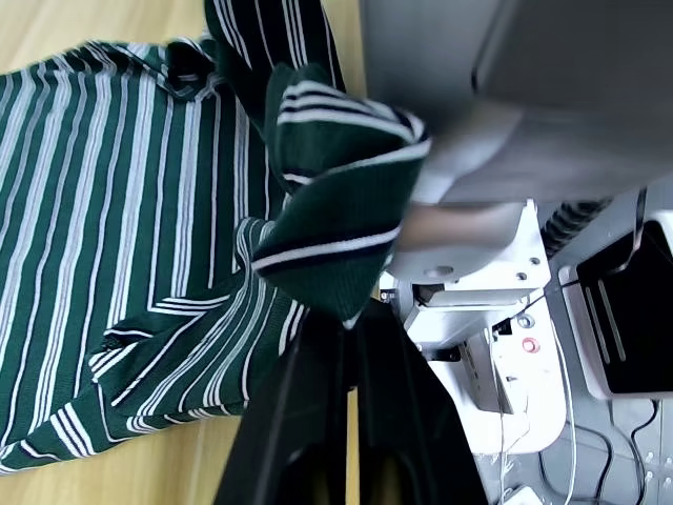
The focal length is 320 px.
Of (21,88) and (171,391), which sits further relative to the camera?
(21,88)

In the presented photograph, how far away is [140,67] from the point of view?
0.285m

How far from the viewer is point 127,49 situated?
28.3 cm

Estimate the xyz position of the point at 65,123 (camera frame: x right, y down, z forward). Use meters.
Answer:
(-0.237, -0.129, 0.271)

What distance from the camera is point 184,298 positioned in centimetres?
20.8

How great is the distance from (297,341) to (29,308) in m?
0.246

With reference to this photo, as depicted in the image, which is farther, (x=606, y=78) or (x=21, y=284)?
(x=21, y=284)

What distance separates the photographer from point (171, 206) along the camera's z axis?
23.7 cm

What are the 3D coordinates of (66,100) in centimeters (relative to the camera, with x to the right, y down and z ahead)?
(-24.5, -15.5, 28.1)

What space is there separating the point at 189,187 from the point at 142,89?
0.387ft

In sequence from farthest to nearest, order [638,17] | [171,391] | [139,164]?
[139,164]
[171,391]
[638,17]

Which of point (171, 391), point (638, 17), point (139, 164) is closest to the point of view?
point (638, 17)

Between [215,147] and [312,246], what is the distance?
0.769 feet

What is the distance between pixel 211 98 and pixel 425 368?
0.299 metres

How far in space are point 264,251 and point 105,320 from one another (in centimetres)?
19.5

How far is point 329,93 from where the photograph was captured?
6.4cm

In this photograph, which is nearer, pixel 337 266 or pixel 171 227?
pixel 337 266

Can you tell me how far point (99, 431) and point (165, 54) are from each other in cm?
30.2

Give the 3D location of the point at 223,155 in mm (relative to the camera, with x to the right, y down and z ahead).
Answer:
(-94, -94, 252)

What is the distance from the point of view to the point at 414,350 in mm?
65

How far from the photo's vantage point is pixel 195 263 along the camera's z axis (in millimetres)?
220

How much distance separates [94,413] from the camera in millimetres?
180

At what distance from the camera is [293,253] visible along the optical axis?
0.207ft
